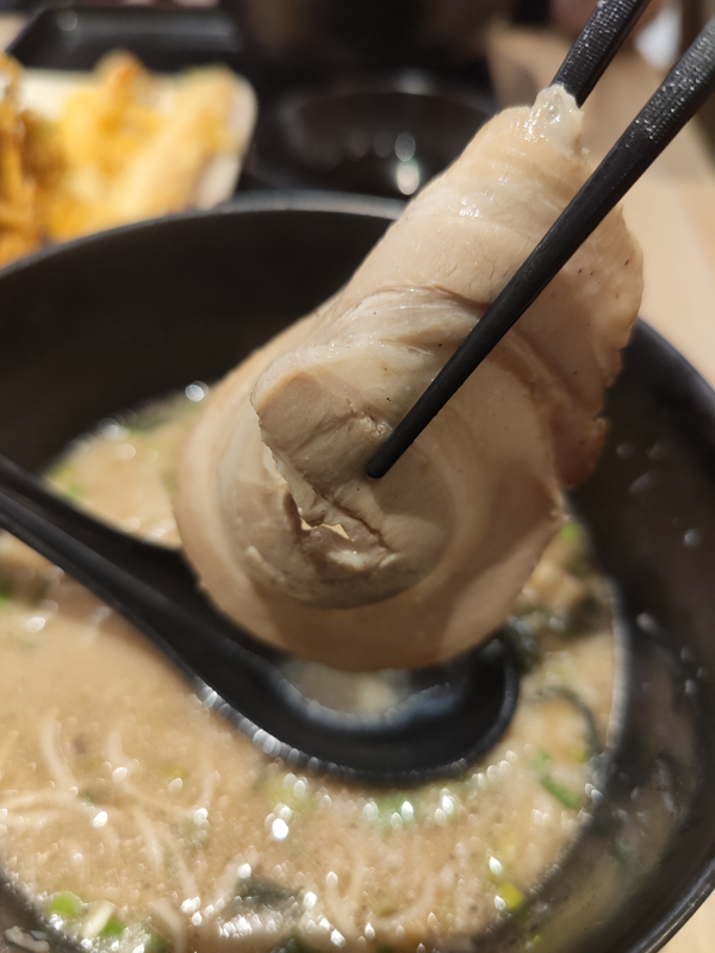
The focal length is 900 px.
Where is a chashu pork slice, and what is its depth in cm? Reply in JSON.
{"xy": [462, 463], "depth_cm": 15.0}
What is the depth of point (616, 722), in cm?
19.8
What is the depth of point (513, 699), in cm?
19.9
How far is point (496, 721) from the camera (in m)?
0.196
